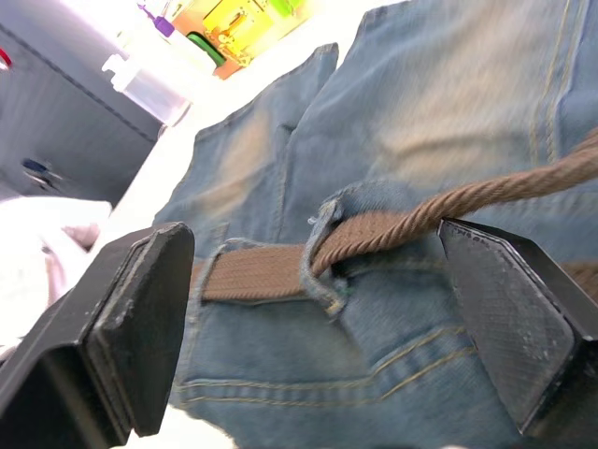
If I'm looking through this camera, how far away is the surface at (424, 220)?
Approximately 0.096 m.
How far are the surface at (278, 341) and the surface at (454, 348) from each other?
Approximately 0.081 m.
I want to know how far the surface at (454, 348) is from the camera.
Approximately 0.101 m.
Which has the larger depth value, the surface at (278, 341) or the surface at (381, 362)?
The surface at (278, 341).
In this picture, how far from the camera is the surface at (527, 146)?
Approximately 0.164 m.
